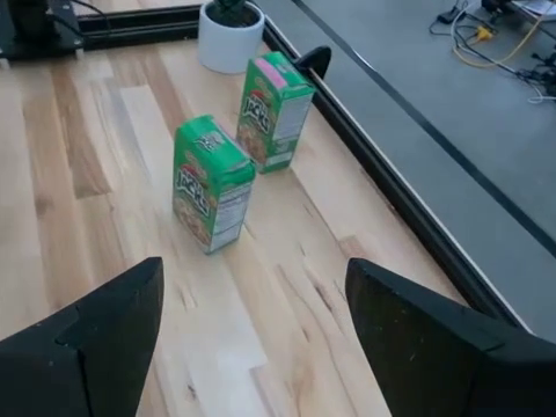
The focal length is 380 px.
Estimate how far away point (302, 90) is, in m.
0.39
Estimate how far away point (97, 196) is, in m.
0.43
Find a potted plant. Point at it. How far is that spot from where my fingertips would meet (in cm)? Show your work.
Where the fingertips would meet: at (259, 275), depth: about 10.9 cm
Potted plant: at (232, 19), depth: about 56.4 cm
Forward = object depth - fingertip depth = 56.4 - 10.9 = 45.5 cm
Right of the fingertips: about 0.4 cm
Down from the fingertips: about -30.9 cm
Straight-line distance = sqrt(forward^2 + right^2 + down^2) = sqrt(45.5^2 + 0.4^2 + (-30.9)^2) = 55.0 cm
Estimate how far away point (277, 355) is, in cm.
34.6
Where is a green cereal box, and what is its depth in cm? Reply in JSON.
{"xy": [213, 167], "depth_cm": 31.1}
